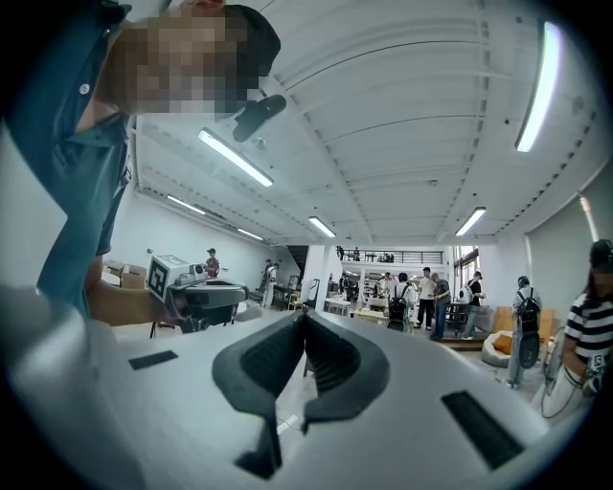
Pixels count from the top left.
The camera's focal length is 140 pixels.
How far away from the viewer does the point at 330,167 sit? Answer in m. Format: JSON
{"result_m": 1.800}

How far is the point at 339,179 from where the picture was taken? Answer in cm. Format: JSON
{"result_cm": 202.6}

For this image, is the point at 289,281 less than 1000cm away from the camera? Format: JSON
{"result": true}

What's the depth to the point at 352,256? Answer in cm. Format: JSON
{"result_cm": 670.1}

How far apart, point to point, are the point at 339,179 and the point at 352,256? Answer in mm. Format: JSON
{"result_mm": 5231}

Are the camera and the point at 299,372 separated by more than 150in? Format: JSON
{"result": false}

